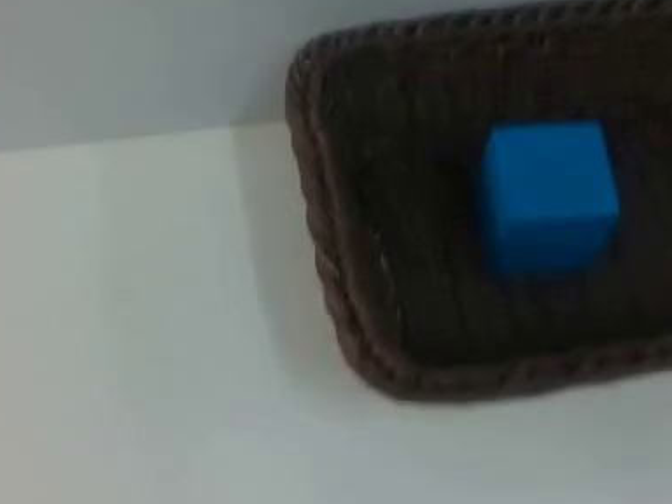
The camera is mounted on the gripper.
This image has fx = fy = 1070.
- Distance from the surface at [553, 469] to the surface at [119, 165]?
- 0.260m.
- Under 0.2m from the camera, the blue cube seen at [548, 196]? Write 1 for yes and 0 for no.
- 0
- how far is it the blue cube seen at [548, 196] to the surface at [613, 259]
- 0.073m.
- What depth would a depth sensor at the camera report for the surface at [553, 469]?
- 0.478m.
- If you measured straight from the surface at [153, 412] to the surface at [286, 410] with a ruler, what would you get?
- 0.060m.
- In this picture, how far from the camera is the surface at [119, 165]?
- 0.547m.
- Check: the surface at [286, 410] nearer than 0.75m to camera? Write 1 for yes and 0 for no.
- 1
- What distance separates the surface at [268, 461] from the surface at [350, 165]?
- 0.150m.
